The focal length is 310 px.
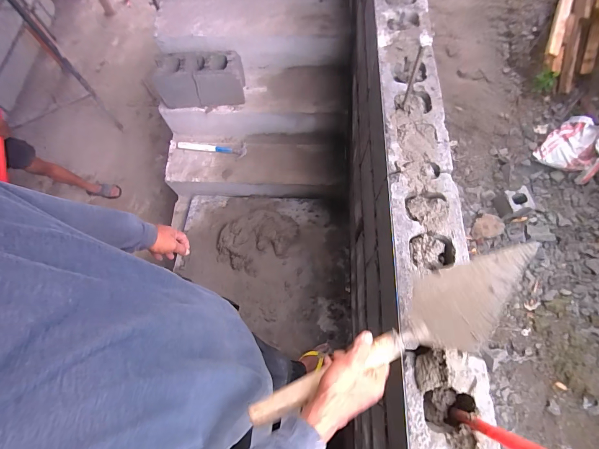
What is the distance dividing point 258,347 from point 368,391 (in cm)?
27.0

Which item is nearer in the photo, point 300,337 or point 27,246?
point 27,246

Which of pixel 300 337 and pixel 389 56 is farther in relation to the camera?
pixel 300 337

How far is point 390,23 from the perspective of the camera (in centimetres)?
97.6

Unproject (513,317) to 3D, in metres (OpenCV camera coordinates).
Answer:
(1.551, 0.675, 2.234)

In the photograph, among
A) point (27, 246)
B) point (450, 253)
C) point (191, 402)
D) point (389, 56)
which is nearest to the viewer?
point (27, 246)

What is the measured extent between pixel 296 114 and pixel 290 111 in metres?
0.038

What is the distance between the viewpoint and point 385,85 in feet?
2.778

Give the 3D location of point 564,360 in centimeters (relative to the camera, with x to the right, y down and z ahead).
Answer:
(177.7, 91.5, 207.1)

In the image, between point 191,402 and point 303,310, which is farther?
point 303,310

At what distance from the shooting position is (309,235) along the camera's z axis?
1.722 metres

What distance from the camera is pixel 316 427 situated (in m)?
0.377

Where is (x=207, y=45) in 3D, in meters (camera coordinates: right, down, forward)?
(-0.489, -0.955, 1.643)

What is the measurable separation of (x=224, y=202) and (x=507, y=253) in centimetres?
157.8

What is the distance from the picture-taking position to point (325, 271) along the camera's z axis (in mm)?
1620

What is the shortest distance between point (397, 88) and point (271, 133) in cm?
105.8

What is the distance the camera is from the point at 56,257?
0.842ft

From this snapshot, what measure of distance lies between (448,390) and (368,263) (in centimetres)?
47.5

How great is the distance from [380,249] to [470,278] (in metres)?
0.389

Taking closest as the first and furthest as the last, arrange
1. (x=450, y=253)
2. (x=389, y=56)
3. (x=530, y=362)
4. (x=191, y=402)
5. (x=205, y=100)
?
(x=191, y=402) → (x=450, y=253) → (x=389, y=56) → (x=205, y=100) → (x=530, y=362)

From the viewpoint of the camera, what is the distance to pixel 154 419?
0.249m

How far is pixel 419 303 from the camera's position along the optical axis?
52.7cm

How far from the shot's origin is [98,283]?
0.936 feet
